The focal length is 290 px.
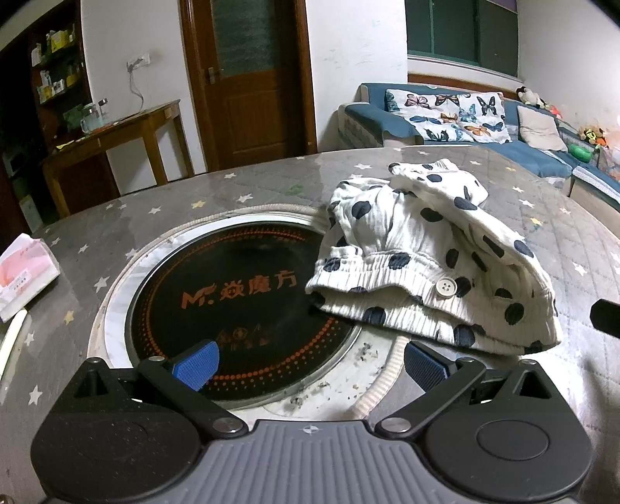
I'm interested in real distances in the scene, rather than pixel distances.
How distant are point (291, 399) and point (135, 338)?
159mm

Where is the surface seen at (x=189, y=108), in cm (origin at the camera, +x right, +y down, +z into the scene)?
(-90.0, -121.0, 173.0)

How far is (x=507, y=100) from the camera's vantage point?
181.2 centimetres

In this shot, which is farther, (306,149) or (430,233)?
(306,149)

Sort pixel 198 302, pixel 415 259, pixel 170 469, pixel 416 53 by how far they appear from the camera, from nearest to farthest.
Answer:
1. pixel 170 469
2. pixel 415 259
3. pixel 198 302
4. pixel 416 53

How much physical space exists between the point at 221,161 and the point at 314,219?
216.9 cm

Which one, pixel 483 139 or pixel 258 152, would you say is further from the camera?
pixel 258 152

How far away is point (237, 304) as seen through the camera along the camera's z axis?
0.25 meters

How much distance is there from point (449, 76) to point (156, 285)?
10.302 ft

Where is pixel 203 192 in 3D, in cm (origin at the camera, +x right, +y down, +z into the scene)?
(-18.1, -13.4, 44.6)

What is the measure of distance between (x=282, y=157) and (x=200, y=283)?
7.446 ft

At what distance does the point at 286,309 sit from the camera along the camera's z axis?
24.6 cm

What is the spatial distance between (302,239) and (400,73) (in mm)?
2252

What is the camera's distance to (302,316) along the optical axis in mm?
239

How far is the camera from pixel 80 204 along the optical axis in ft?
6.25

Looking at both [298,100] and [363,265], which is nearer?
[363,265]

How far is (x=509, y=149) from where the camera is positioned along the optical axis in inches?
65.62

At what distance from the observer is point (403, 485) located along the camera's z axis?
0.04 meters

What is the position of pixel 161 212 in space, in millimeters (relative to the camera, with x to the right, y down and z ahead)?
(-242, -98, 412)

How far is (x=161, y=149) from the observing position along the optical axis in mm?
1865

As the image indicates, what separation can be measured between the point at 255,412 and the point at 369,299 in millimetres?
123

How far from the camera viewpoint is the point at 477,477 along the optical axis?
38 mm

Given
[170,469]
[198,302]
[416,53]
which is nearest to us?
[170,469]
